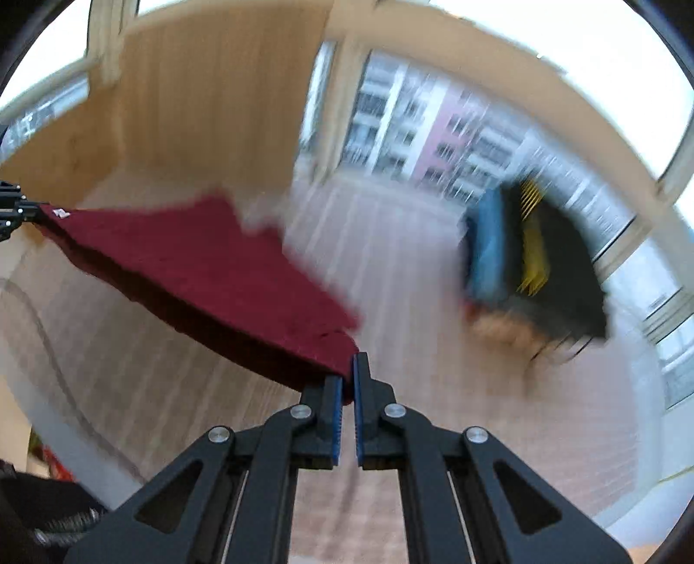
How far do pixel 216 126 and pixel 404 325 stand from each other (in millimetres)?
511

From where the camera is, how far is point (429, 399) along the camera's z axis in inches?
14.16

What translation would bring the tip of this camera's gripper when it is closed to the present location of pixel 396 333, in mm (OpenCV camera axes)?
(77, 31, 285)

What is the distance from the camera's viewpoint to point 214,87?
1.119 feet

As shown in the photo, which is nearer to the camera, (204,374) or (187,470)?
(187,470)

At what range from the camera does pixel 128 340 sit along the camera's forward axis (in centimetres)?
31.0

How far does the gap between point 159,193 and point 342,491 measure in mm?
690

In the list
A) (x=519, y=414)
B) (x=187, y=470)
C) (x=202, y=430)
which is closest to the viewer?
(x=187, y=470)

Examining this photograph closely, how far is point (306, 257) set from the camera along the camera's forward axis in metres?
0.466

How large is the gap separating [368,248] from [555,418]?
20.46 inches

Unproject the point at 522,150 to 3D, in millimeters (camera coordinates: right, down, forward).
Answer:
(381, -303, 429)

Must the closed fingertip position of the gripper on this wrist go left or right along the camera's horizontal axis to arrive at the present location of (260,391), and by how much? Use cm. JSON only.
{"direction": "left", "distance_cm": 11.5}

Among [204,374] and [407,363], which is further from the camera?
[407,363]

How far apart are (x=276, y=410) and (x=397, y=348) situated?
200 millimetres

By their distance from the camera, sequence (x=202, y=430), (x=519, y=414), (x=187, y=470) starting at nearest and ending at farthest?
(x=187, y=470) → (x=202, y=430) → (x=519, y=414)

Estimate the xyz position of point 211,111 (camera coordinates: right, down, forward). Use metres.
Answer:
(-0.259, -0.342, 0.379)

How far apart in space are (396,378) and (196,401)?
0.936ft

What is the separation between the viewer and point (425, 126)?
46.4cm

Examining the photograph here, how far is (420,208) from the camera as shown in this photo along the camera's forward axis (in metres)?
0.619

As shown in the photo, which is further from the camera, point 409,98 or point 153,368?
point 409,98

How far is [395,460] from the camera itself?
0.207 feet

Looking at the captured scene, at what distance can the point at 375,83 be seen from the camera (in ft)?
1.352

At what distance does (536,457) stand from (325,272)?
51.8 cm

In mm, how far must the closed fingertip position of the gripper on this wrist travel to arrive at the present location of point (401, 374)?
274

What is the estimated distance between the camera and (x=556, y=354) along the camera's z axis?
0.453 meters

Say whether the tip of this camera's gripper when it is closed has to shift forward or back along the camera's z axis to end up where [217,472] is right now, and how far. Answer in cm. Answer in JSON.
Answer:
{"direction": "back", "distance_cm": 8.2}

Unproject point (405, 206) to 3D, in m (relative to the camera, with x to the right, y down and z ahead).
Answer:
(0.141, -0.200, 0.609)
